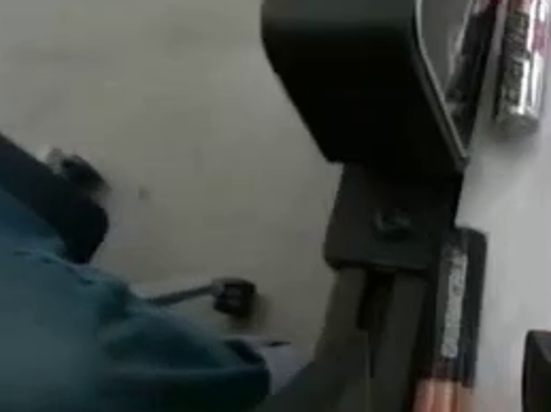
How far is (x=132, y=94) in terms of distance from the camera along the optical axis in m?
1.106

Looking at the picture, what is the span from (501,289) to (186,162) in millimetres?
915

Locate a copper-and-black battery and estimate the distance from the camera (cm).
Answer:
(449, 347), 12.0 cm

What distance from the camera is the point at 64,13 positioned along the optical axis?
48.45 inches

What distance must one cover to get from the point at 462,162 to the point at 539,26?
0.036 metres

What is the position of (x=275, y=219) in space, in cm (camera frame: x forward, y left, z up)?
(93.7, -0.3, -1.9)

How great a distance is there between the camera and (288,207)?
93.9 cm

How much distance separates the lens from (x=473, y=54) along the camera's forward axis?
0.122m

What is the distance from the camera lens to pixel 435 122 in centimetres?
10.8

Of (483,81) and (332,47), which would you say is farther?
(483,81)

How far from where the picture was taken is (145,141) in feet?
3.483

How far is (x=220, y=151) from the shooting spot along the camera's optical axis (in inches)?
39.77

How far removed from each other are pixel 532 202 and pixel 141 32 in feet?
3.574

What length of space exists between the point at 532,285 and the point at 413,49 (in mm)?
53

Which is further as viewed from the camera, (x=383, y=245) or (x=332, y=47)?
(x=383, y=245)

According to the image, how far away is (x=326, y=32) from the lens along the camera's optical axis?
95 millimetres

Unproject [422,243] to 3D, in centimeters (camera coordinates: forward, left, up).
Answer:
(13.0, -2.8, -0.7)
